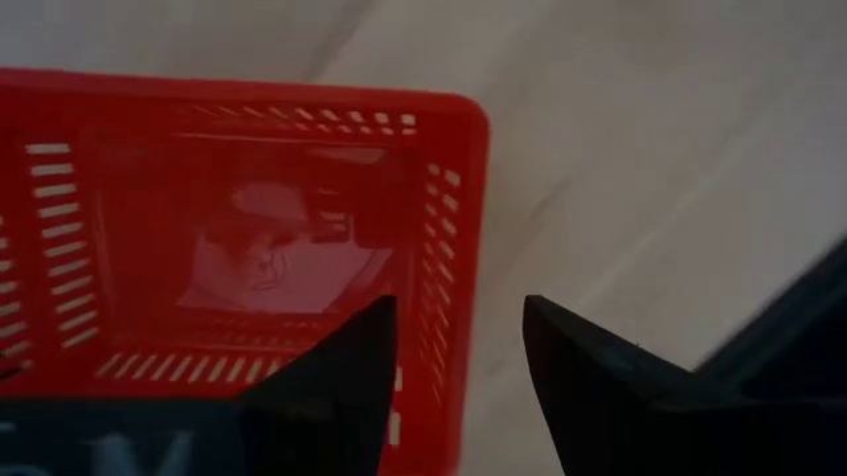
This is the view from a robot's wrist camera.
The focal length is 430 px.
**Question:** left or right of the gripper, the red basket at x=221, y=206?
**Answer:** left

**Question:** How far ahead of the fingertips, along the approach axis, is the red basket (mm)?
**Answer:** 65mm

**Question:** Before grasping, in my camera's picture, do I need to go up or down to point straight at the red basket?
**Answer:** up

